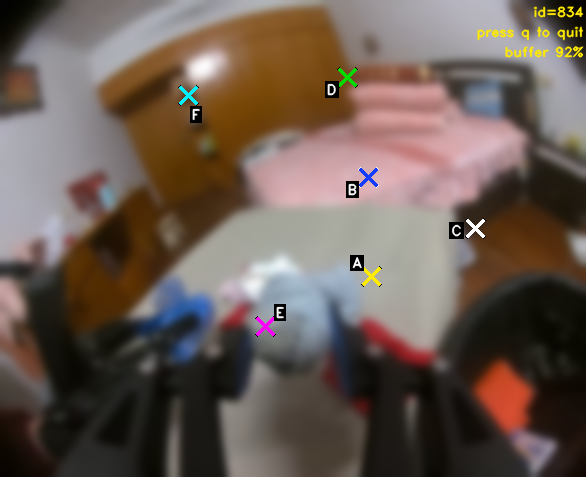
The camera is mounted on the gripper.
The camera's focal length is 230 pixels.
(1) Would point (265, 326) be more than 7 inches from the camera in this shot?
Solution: nope
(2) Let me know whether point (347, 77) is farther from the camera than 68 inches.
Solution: yep
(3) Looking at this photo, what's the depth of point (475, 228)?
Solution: approximately 34.9 inches
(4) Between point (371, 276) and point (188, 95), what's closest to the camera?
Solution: point (371, 276)
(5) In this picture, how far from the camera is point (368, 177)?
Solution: approximately 28.6 inches
